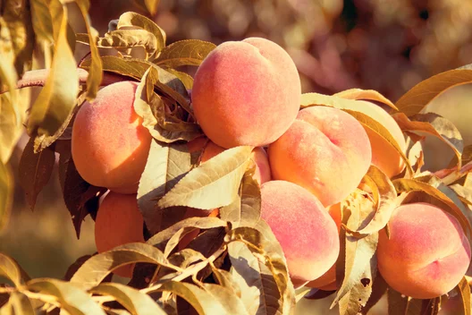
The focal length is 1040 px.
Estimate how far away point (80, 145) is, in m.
0.645
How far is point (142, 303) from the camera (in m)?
0.547
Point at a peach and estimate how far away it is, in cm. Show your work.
Location: (111, 140)
Endpoints: (111, 84), (112, 190)
Span in the image = √((112 - 111)² + (190 - 84)²) = 106 px
Actual span ≈ 6.5 cm
Distance = focal length × actual span / span in the image = 1040 × 6.5 / 106 = 63.8 cm
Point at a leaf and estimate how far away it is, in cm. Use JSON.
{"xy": [457, 80], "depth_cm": 77.7}
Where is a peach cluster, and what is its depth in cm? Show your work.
Location: (281, 161)
Endpoints: (85, 105), (466, 239)
Span in the image = √((466 - 85)² + (239 - 105)²) = 404 px
Actual span ≈ 25.6 cm
Distance = focal length × actual span / span in the image = 1040 × 25.6 / 404 = 65.9 cm
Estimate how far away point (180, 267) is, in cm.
60.4
